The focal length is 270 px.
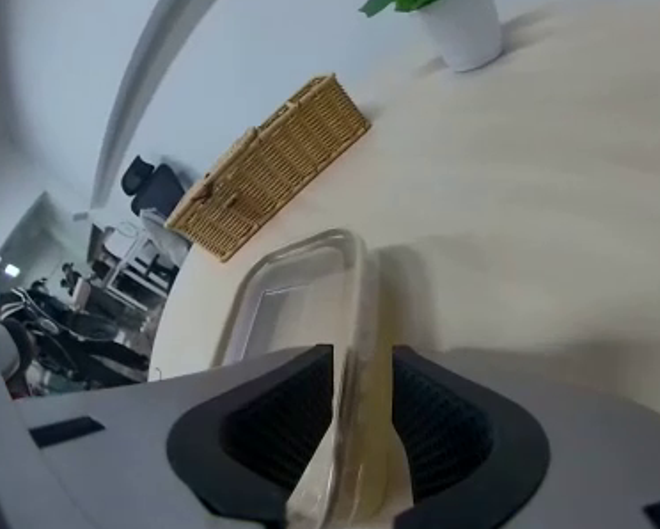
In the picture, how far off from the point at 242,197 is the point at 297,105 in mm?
137

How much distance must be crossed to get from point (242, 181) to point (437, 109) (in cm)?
25.2

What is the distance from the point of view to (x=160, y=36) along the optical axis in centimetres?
94.3

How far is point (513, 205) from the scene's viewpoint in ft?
0.437

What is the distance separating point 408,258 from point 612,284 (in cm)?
11.5

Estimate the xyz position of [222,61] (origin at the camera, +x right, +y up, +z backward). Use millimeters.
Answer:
(-536, 909, -1007)

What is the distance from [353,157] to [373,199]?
4.10 inches

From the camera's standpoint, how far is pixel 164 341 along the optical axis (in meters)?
0.409

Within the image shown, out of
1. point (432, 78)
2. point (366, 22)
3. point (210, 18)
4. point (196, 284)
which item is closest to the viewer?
point (432, 78)

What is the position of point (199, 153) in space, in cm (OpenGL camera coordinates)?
(-87.4, 68.9, -160.6)

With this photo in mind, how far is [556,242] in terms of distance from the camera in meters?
0.106

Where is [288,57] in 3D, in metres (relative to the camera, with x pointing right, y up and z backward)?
(-0.203, 0.847, -0.922)

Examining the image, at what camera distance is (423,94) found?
0.923 feet

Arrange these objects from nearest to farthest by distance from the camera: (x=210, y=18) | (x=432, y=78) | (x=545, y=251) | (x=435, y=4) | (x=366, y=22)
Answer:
1. (x=545, y=251)
2. (x=435, y=4)
3. (x=432, y=78)
4. (x=366, y=22)
5. (x=210, y=18)

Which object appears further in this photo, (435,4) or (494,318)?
(435,4)

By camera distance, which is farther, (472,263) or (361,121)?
(361,121)

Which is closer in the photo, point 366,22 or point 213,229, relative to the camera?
point 213,229

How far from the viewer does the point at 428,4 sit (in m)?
0.177

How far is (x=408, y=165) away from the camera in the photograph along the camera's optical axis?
0.223m

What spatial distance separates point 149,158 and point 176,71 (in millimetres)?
932

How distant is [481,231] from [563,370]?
0.284 ft

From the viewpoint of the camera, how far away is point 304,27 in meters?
0.794

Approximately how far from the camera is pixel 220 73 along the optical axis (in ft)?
3.493
